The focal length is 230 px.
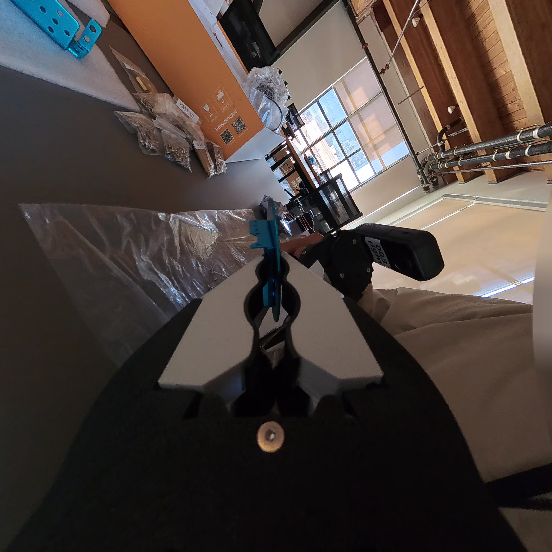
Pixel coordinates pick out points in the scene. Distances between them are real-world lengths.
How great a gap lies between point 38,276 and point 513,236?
3.832m

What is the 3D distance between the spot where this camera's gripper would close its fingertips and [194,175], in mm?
191

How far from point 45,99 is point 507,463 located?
1.486 ft

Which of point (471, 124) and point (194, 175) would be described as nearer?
point (194, 175)

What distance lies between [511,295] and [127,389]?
290.3cm

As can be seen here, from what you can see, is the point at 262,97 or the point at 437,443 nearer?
the point at 437,443

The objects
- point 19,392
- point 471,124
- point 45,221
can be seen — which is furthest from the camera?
point 471,124

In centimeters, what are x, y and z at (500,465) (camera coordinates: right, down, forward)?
(19.6, 16.6, 20.3)

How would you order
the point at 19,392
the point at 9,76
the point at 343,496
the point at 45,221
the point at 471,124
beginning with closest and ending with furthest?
1. the point at 343,496
2. the point at 19,392
3. the point at 45,221
4. the point at 9,76
5. the point at 471,124

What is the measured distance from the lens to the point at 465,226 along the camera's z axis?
11.238 feet

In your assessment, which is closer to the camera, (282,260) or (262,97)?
(282,260)

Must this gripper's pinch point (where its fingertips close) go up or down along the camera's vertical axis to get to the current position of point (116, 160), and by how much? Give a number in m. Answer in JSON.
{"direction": "up", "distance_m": 0.076}

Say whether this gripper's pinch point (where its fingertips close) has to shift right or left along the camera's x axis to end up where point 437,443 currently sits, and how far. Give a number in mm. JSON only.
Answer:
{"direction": "right", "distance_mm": 36}

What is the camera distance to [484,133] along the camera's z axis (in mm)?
3645

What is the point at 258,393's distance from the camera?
19.4 cm

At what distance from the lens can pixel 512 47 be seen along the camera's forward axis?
8.261 ft

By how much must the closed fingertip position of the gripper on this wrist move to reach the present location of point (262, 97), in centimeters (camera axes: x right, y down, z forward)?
(-2.9, -36.0, 33.4)

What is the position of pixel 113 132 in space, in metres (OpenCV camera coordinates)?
(-0.136, -0.120, 0.193)

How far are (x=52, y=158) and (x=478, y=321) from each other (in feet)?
1.499

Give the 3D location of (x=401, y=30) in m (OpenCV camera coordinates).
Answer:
(2.231, -4.358, 4.118)

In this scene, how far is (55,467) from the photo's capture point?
0.281 feet

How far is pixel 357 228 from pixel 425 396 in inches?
9.58

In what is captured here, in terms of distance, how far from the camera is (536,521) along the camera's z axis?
0.178m

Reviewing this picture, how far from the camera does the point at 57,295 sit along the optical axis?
0.110m

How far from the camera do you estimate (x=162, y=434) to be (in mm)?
50

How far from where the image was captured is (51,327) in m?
0.103

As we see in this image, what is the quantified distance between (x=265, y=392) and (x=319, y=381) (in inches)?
6.03
